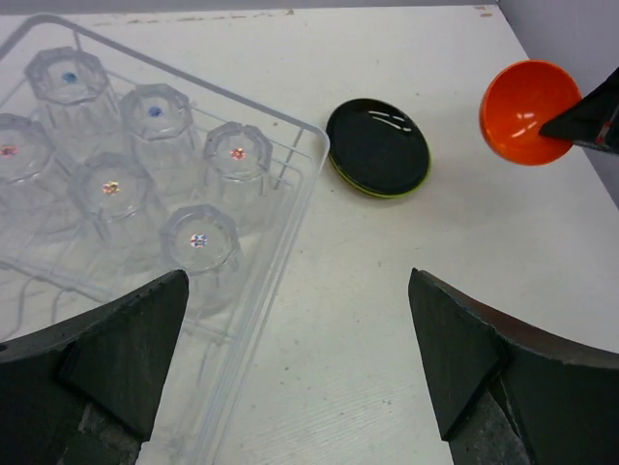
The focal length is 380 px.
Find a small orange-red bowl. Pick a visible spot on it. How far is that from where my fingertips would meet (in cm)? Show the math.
Where the fingertips would meet: at (294, 298), depth ≈ 14.8 cm
Small orange-red bowl: at (532, 91), depth ≈ 42.0 cm
Forward = object depth − fingertip depth = 42.0 − 14.8 = 27.2 cm
Right of the fingertips ≈ 25.2 cm
Down from the fingertips ≈ -18.6 cm
Distance = √(forward² + right² + down²) = √(27.2² + 25.2² + (-18.6)²) = 41.5 cm
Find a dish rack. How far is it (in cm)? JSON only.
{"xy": [45, 290], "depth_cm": 37.0}
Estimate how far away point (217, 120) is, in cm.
48.5
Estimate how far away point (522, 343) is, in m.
0.079
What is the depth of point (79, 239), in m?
0.393
